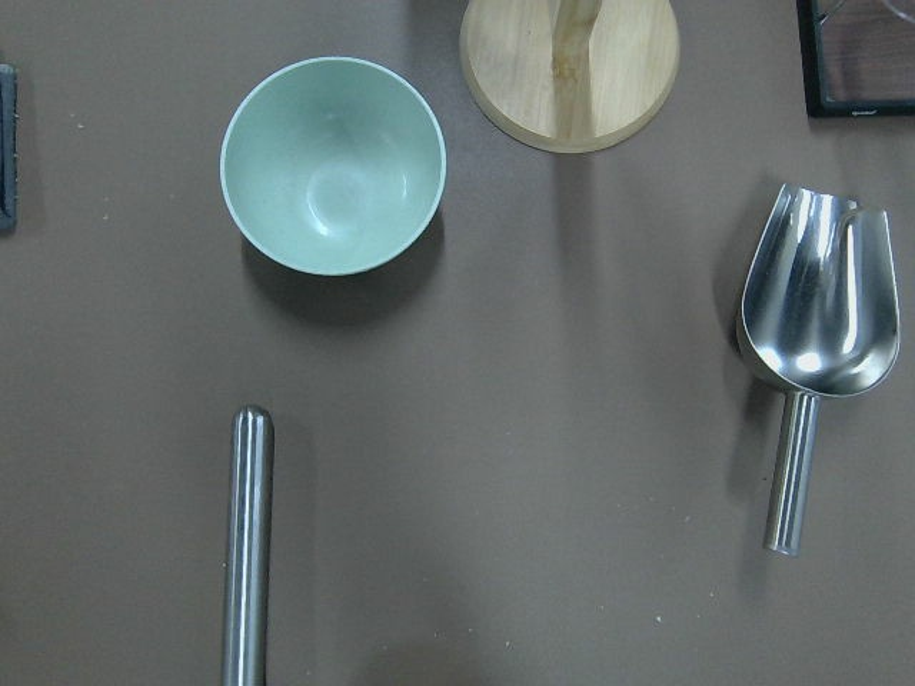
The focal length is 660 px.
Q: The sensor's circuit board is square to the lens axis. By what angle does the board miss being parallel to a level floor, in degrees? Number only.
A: 6
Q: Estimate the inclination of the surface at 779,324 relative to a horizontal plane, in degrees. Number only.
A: 10
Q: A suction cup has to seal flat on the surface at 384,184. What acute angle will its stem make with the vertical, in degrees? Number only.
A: 17
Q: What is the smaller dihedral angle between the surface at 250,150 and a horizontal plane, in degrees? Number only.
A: 61
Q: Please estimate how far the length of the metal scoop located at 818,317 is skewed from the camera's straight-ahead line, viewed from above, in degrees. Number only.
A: 23
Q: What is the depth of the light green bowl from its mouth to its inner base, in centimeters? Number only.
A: 5.0
